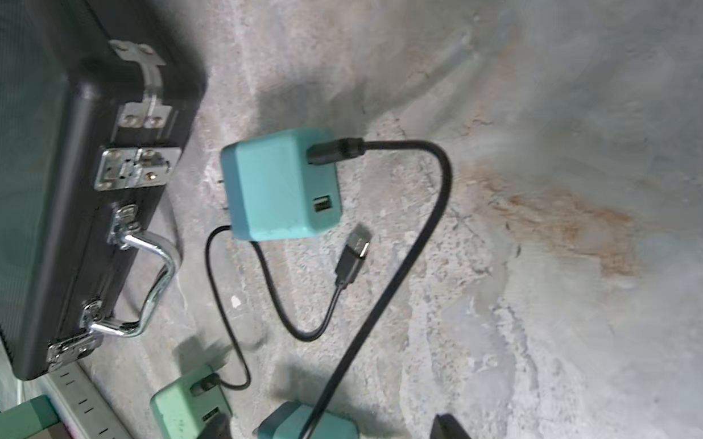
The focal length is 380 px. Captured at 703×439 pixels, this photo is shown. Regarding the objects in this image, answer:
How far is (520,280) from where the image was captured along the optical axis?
0.135 metres

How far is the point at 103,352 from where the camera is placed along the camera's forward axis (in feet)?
1.138

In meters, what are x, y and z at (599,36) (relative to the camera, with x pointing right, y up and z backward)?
(0.068, 0.047, -0.112)

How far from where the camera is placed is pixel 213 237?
0.223 m

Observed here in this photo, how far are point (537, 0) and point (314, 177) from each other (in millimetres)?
90

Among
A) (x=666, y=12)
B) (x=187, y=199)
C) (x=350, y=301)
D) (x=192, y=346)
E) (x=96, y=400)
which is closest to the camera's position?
(x=666, y=12)

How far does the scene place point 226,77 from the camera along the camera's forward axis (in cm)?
19.5

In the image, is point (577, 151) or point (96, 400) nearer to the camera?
point (577, 151)

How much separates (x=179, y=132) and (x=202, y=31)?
0.169ft

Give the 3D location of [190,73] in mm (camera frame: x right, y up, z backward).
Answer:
(-85, 72, -196)

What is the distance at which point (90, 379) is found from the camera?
37.4 centimetres

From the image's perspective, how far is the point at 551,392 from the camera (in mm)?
136

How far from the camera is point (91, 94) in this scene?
0.156m

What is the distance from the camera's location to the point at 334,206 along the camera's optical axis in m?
0.163

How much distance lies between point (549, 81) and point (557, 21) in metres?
0.015

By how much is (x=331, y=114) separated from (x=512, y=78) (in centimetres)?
7.1

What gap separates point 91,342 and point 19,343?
0.048 meters

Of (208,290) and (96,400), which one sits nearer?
(208,290)

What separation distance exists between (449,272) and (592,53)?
0.256 feet

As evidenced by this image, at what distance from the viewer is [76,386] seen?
1.207ft

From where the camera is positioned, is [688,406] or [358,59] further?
[358,59]

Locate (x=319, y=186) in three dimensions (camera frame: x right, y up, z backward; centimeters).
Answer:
(-1.3, 1.3, -15.6)

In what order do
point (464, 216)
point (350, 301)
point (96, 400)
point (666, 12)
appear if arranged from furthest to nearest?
point (96, 400)
point (350, 301)
point (464, 216)
point (666, 12)
